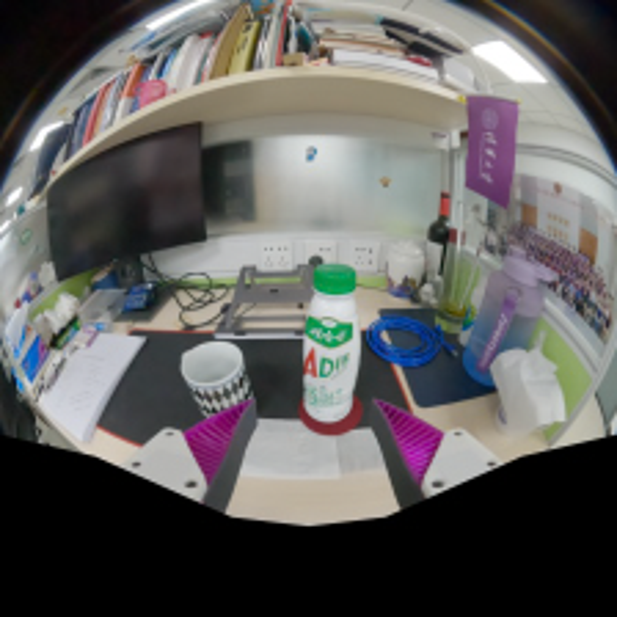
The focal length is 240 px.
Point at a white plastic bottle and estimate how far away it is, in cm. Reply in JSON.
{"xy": [331, 334], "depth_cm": 22.7}
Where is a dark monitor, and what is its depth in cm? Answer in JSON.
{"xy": [141, 196], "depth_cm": 44.6}
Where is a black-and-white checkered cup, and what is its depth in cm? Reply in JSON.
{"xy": [216, 373], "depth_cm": 30.8}
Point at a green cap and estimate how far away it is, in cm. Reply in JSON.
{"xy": [331, 279], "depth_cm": 21.7}
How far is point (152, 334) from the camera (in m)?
0.474
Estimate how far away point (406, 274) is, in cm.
55.2
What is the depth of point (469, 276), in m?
0.415
